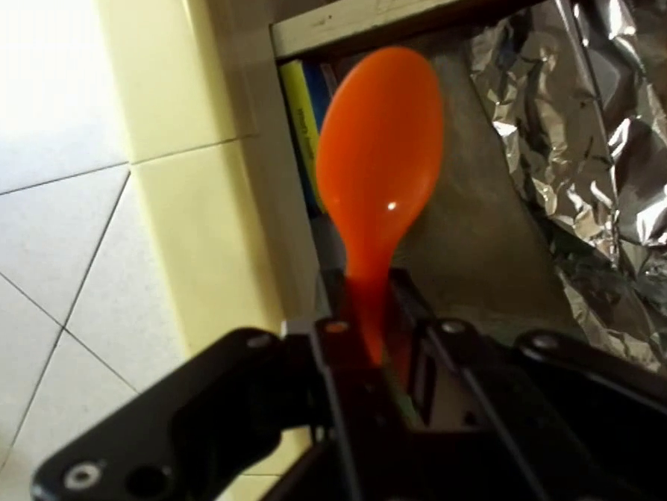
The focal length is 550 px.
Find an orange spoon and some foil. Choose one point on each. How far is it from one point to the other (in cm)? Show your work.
Orange spoon: at (380, 136), depth ≈ 14.7 cm
Foil: at (566, 61), depth ≈ 31.1 cm
Offset in the image plane ≈ 16.0 cm
Depth offset = 31.1 - 14.7 = 16.4 cm
Straight-line distance = sqrt(offset in the image plane^2 + depth offset^2) = sqrt(16.0^2 + 16.4^2) = 22.9 cm
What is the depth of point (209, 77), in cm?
21.1
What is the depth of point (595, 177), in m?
0.320
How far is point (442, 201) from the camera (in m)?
0.380
